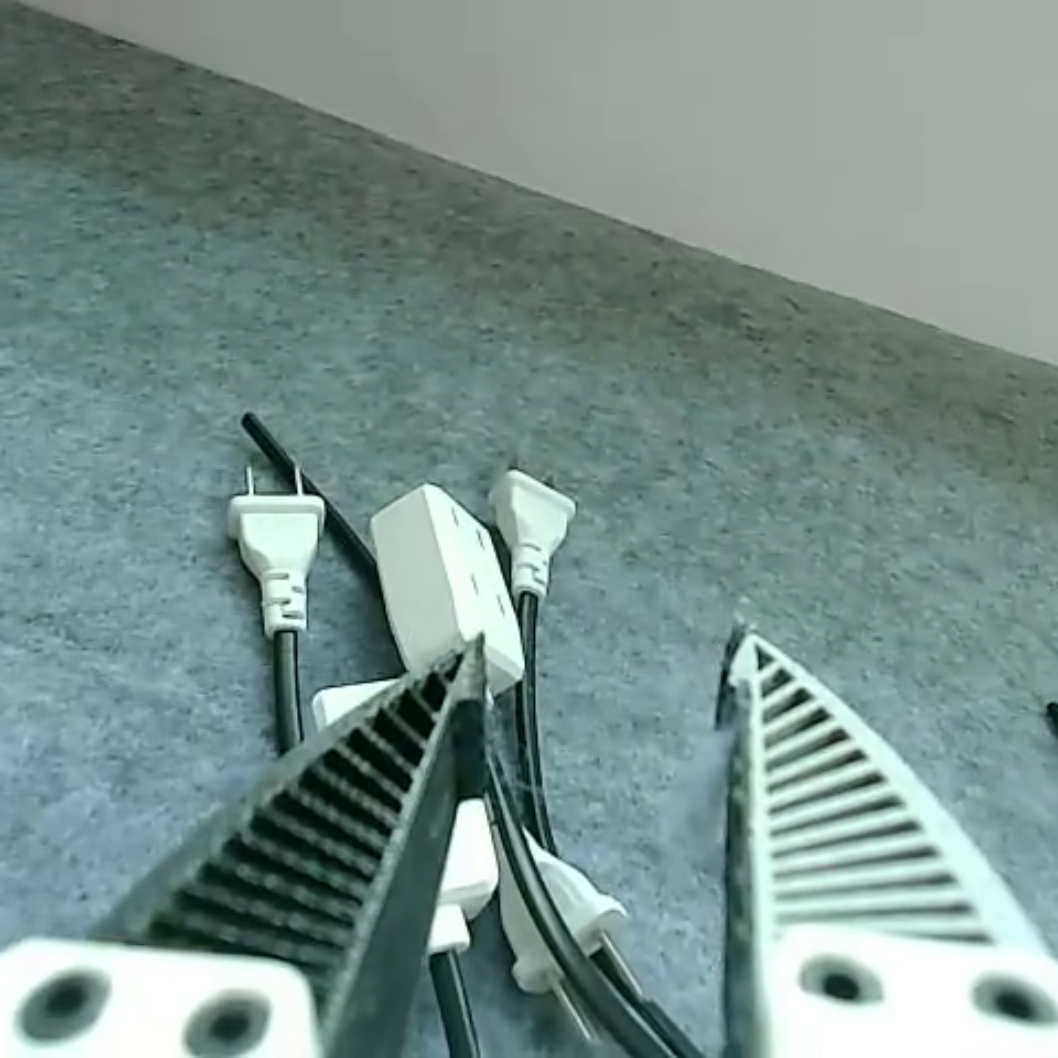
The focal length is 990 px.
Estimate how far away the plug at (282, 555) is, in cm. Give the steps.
Actual size ≈ 1.7 cm
Edge pixels: (238, 548), (312, 561)
Size in pixels = sqrt((312 - 238)^2 + (561 - 548)^2) = 75 px
Distance from the camera = focal length * actual size / size in pixels = 990 * 1.7 / 75 = 22.4 cm
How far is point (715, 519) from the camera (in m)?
0.307
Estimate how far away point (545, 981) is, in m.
0.184
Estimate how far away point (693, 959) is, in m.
0.202
